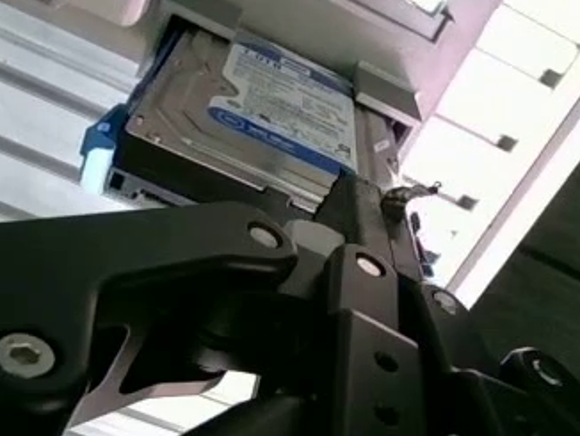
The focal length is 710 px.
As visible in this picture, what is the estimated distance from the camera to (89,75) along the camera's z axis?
36.7cm

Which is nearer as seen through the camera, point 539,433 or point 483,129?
point 539,433

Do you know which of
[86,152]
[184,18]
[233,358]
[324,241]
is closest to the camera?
[233,358]

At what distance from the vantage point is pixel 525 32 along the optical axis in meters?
0.347

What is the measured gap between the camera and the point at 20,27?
0.357m

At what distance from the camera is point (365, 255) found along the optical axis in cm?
12.4

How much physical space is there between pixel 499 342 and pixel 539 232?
27.1 cm

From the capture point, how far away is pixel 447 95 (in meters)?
0.364

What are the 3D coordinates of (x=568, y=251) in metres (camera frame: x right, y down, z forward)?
(0.548, 0.067, 1.363)

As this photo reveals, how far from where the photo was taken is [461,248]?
0.407 meters

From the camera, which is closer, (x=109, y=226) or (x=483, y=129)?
(x=109, y=226)

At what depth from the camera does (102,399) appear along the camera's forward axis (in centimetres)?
9.6

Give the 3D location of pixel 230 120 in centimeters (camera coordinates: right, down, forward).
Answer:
(-2.0, -3.4, 24.8)

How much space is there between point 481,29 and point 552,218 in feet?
3.533

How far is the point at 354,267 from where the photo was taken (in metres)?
0.117

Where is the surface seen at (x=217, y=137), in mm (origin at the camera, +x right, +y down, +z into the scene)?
(-23, -26, 233)

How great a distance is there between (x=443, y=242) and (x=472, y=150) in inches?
2.31

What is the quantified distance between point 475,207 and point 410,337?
11.46 inches

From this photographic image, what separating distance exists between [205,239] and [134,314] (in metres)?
0.017

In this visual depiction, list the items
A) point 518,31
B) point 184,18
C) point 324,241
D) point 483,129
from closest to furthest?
point 324,241, point 184,18, point 518,31, point 483,129

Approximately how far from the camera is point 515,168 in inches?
15.05

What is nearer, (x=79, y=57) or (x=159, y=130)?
(x=159, y=130)

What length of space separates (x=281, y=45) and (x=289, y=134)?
103mm
